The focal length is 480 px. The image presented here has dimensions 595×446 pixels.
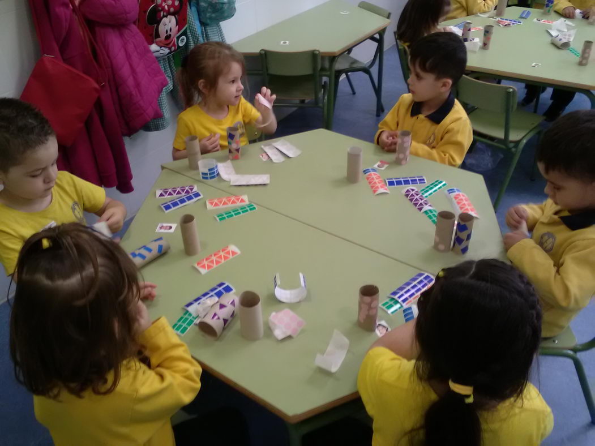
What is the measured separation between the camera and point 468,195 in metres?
1.89

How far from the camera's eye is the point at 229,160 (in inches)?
85.7

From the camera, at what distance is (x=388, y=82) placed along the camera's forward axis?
16.7ft

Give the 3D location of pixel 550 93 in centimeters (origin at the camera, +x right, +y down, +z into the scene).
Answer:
(247, -127, 469)

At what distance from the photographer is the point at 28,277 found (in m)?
0.95

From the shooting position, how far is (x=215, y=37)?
123 inches

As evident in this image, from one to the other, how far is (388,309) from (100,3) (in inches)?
77.2

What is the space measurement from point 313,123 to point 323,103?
857 mm

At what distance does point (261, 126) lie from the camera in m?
2.56

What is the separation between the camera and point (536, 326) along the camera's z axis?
3.15 feet

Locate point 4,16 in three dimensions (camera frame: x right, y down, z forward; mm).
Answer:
(-1301, -917, 2133)

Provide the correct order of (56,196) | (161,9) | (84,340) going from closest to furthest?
(84,340) < (56,196) < (161,9)

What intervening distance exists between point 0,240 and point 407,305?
4.50 ft

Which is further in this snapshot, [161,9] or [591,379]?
[161,9]

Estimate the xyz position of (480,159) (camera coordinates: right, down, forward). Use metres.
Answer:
(1.40, -0.48, 3.67)

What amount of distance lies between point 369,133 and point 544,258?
2812 mm

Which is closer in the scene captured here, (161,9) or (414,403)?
(414,403)

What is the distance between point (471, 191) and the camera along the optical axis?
1919 mm

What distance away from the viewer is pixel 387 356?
1.16m

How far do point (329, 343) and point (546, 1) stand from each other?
4.08 m

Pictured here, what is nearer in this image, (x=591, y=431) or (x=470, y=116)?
(x=591, y=431)

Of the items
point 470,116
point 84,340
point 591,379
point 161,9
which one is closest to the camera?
point 84,340

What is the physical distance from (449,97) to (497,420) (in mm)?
1643
